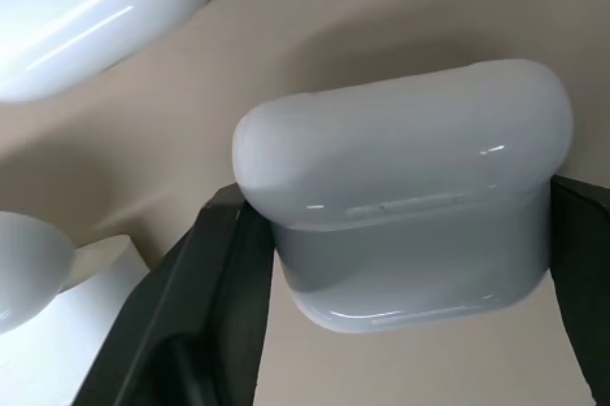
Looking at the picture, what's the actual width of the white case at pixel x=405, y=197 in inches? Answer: Approximately 1.8 in.
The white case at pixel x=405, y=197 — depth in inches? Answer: 3.0 in or so.
